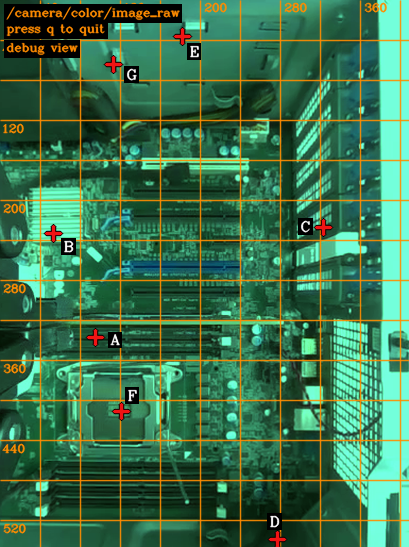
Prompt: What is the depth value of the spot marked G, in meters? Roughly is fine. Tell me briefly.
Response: The spot marked G sits 0.27m from the camera.

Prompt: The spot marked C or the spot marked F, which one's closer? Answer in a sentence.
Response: Weighing the spot marked F against the spot marked C for camera distance, the nearer is the spot marked C.

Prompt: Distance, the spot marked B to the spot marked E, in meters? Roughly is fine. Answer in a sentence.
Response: Between the spot marked B and the spot marked E, the distance is 0.18m.

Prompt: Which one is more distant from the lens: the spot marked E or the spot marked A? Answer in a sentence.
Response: Of the spot marked E and the spot marked A, the more distant from the viewpoint is the spot marked A.

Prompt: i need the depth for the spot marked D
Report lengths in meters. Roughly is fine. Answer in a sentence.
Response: From the look of it, the spot marked D is 0.31m from the camera.

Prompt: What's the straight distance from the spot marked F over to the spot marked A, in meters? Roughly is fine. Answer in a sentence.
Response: In the real scene, the spot marked F and the spot marked A are separated by 0.06m, point to point.

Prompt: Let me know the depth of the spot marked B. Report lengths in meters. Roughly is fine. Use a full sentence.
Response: The distance between the camera and the spot marked B comes out to 0.34m.

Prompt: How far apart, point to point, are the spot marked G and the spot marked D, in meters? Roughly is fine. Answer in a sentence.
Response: Between the spot marked G and the spot marked D, the distance is 0.36m.

